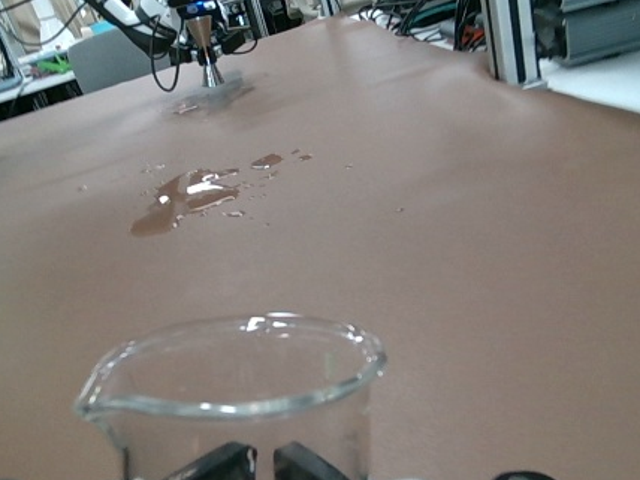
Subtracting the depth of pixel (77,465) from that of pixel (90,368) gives 80mm.
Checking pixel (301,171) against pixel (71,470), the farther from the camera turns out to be pixel (301,171).
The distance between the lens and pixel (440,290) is 362mm.
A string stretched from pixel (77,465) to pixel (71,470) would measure 4mm.
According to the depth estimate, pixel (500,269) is 364mm from the camera.
